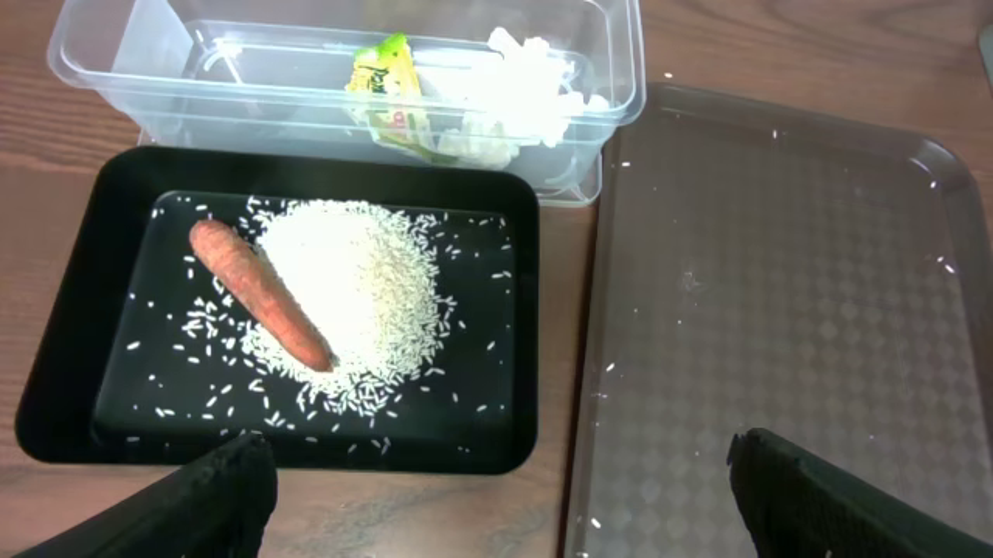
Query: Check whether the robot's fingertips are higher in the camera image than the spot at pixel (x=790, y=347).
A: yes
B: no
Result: B: no
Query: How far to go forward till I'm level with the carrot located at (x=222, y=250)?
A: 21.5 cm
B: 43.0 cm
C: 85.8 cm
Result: A: 21.5 cm
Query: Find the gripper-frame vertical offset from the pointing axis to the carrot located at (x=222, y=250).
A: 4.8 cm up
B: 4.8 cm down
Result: B: 4.8 cm down
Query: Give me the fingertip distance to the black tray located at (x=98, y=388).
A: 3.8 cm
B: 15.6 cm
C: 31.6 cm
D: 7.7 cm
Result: C: 31.6 cm
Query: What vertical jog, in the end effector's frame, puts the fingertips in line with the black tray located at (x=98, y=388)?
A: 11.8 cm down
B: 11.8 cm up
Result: A: 11.8 cm down
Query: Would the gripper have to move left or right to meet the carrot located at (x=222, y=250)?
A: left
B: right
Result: A: left
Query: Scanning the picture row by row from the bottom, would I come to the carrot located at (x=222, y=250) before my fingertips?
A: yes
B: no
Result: B: no
